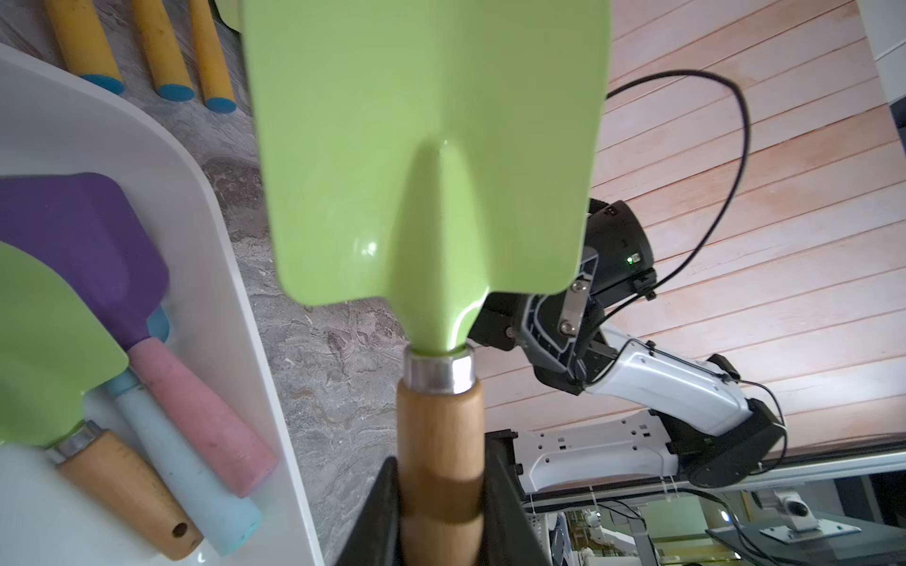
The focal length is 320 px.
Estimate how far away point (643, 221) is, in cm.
67.1
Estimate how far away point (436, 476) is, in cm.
7.0
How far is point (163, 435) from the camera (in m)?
0.174
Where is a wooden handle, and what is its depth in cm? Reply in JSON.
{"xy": [451, 472], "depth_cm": 7.0}
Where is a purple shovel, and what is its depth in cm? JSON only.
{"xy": [83, 203], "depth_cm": 17.9}
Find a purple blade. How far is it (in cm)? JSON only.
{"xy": [96, 250], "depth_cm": 17.8}
